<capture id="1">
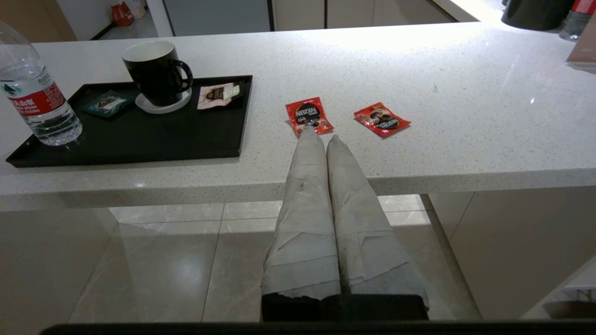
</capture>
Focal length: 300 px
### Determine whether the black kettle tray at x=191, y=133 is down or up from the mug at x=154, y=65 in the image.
down

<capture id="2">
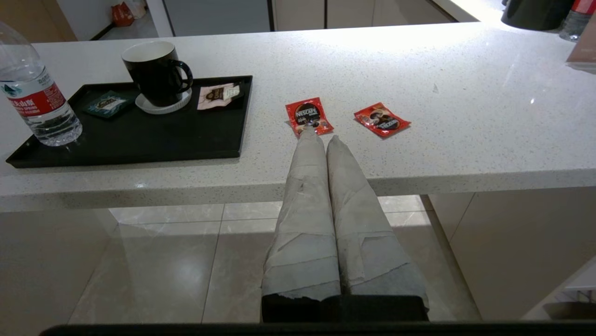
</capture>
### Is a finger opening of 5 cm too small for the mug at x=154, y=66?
yes

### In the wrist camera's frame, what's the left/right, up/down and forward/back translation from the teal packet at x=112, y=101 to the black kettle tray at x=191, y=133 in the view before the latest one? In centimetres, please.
right by 18.1 cm, then down by 7.0 cm, then back by 7.1 cm

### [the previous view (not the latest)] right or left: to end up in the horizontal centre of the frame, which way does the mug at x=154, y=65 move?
right

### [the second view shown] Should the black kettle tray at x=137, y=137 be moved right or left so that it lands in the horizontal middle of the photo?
right

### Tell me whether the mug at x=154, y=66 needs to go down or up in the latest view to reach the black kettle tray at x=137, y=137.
down

